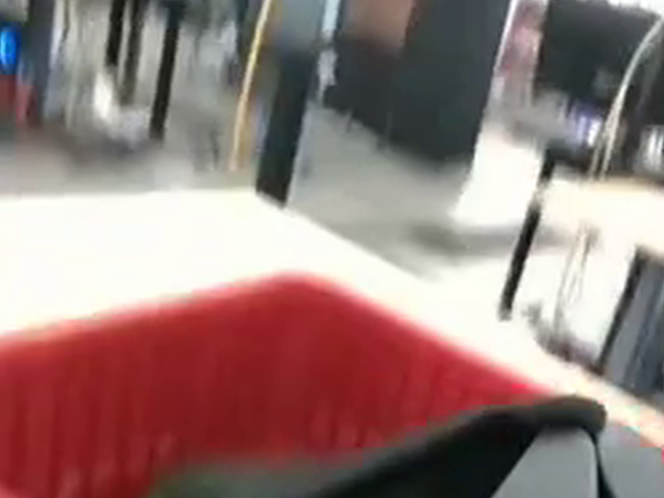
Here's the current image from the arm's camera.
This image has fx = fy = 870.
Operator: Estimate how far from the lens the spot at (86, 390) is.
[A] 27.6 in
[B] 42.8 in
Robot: [A] 27.6 in
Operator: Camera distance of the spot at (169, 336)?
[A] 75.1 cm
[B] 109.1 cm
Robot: [A] 75.1 cm
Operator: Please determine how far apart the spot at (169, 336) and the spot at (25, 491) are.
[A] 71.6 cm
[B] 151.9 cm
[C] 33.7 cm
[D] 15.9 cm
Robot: [D] 15.9 cm
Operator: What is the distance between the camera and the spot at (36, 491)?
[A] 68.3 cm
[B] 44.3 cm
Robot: [A] 68.3 cm
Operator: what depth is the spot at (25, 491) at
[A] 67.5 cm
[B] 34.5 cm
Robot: [A] 67.5 cm
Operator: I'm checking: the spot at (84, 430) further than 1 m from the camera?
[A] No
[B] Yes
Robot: [A] No
